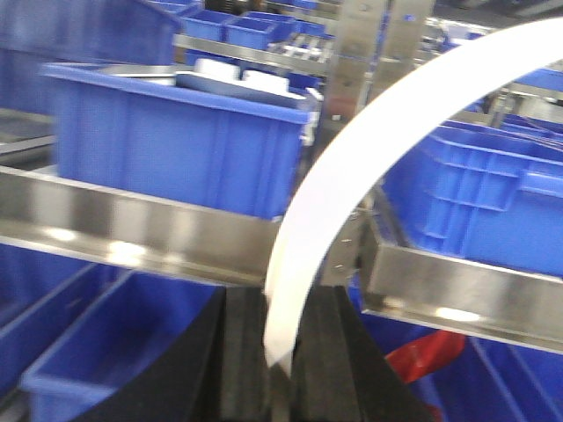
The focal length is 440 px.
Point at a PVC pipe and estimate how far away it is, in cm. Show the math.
Location: (321, 194)
Edges: (267, 303), (511, 27)
Size in the image = sqrt((511 - 267)^2 + (303 - 27)^2) = 368 px
Actual size: about 7.9 cm
Depth = focal length * actual size / size in the image = 440 * 7.9 / 368 = 9.4 cm
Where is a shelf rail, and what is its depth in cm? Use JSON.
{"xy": [133, 229], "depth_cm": 59.5}
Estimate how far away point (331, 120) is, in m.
0.597
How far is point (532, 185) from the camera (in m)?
0.569
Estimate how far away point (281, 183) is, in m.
0.581
